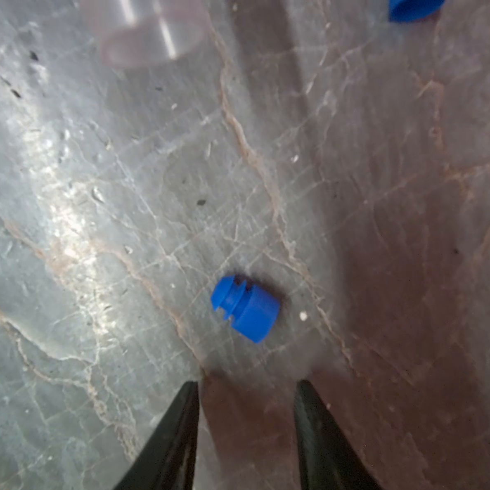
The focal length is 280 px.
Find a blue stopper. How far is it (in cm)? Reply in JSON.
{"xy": [245, 301], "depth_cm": 8.8}
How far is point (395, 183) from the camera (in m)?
0.101
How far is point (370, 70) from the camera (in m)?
0.094
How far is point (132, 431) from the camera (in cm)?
10.5
